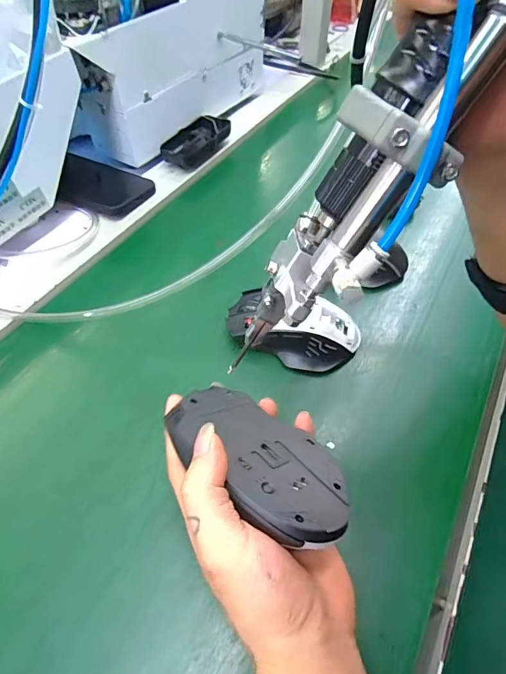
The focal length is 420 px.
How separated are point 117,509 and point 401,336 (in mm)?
272

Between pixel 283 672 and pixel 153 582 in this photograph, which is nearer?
pixel 283 672

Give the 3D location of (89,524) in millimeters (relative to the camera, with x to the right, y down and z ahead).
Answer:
(-115, 132, 293)

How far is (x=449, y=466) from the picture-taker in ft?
1.044

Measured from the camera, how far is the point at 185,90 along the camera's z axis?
543mm

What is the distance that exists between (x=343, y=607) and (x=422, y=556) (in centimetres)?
10.4

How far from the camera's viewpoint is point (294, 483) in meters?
0.220

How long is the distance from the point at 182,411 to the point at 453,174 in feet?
0.588

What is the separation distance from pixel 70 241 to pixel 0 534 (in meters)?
0.296

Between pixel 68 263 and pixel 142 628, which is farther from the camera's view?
pixel 68 263

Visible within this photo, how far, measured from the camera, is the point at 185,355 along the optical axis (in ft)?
1.245

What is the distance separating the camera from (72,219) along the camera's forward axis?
483 mm

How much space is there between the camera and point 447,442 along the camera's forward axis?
328mm

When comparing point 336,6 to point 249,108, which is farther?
point 336,6

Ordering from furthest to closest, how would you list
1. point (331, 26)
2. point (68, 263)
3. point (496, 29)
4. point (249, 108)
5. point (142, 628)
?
point (331, 26) → point (249, 108) → point (68, 263) → point (142, 628) → point (496, 29)

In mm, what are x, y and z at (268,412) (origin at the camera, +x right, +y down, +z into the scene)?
(10, 49, 272)

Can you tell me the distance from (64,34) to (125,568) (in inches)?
18.67

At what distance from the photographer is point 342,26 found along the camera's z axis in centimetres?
91.0

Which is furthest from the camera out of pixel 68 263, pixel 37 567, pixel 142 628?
pixel 68 263

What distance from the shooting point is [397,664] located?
0.790 ft

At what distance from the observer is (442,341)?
0.366 m

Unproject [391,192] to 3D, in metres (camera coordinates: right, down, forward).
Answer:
(0.050, -0.052, 0.150)

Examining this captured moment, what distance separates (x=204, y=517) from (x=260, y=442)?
62 mm
